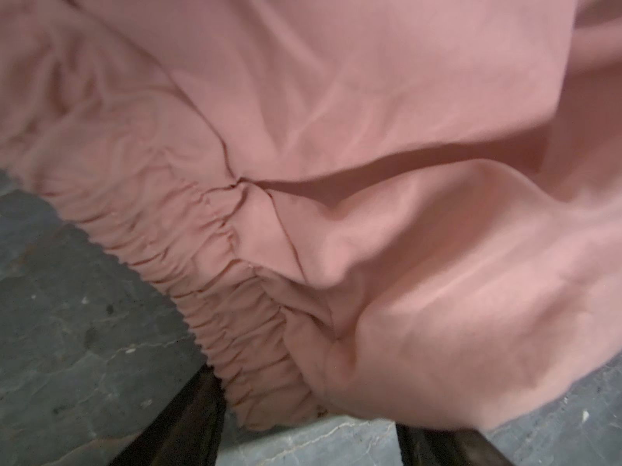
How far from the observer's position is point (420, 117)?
0.08m

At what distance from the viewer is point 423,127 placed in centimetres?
8.4

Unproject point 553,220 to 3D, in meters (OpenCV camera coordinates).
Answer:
(0.067, -0.003, 0.072)

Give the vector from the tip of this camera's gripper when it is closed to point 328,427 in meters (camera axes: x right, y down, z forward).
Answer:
(0.008, 0.027, 0.013)

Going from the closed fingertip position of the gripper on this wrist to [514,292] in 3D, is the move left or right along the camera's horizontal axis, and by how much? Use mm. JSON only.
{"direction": "right", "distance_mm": 55}

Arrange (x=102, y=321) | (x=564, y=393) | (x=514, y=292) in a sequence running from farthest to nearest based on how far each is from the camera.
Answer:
(x=564, y=393) > (x=102, y=321) > (x=514, y=292)

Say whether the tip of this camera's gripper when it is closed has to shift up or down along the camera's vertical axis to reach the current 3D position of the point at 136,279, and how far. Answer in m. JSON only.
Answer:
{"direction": "up", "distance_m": 0.032}

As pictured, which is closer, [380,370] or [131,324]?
[380,370]

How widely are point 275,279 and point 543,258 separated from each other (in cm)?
7.9

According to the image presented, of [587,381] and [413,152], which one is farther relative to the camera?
[587,381]

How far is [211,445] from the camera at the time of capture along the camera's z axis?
0.08 metres

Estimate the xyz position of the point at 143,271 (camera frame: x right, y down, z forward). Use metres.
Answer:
(-0.056, 0.012, 0.088)

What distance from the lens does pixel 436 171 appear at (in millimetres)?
78

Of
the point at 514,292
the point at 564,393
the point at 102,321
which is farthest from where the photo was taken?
the point at 564,393

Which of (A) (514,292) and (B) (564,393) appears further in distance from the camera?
(B) (564,393)

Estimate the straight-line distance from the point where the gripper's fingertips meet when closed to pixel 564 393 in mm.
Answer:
141

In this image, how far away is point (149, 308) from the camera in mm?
94

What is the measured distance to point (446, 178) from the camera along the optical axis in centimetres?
7.7

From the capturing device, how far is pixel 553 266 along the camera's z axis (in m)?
0.07

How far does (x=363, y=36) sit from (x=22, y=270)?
0.13 meters

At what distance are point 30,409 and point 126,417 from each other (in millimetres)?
29

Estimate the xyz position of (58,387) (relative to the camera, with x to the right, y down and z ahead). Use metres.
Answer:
(-0.084, 0.048, 0.089)

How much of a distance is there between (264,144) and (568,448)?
20.5 centimetres

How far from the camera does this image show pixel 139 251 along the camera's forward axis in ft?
0.28

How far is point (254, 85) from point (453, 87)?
0.06 metres

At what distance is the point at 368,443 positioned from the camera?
0.11 m

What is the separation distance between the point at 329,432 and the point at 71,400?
0.307 ft
